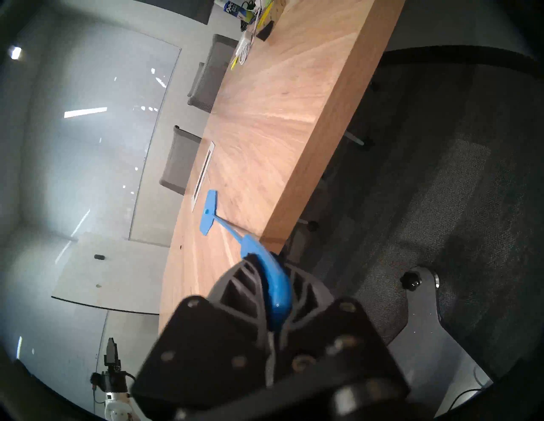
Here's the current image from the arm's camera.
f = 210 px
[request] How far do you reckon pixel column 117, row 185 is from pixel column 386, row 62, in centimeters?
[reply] 328.8
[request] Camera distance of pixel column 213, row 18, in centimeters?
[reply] 135.6
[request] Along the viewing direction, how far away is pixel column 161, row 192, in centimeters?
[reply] 292.2
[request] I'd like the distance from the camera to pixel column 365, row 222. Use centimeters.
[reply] 95.2
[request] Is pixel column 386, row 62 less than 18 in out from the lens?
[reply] no
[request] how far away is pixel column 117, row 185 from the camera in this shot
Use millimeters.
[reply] 2680
